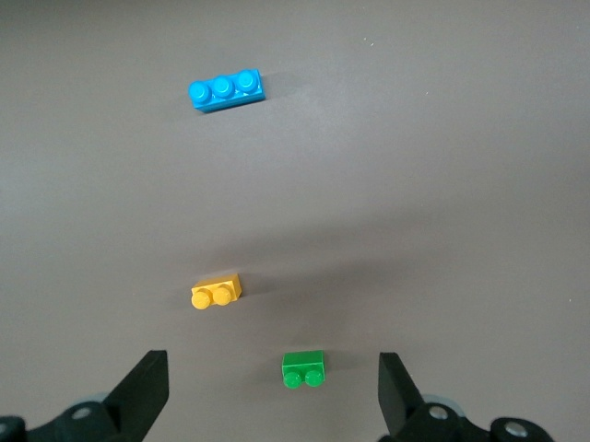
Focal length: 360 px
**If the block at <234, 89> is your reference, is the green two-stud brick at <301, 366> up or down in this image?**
Down

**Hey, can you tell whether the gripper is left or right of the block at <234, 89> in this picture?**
Right

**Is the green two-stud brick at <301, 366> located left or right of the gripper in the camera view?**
Right

